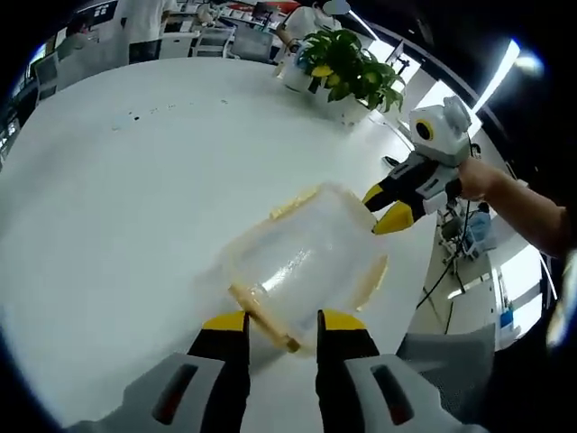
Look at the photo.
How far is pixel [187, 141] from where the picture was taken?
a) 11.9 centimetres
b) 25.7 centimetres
b) 25.7 centimetres
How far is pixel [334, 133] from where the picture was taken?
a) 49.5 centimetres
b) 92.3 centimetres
a) 49.5 centimetres
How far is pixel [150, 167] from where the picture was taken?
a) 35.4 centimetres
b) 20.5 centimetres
b) 20.5 centimetres
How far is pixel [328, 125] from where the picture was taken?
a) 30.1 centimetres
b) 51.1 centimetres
b) 51.1 centimetres
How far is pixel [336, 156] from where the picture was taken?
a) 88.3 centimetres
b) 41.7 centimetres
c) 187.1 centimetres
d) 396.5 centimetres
b) 41.7 centimetres
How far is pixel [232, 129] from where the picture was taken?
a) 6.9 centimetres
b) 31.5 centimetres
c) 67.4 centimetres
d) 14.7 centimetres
b) 31.5 centimetres
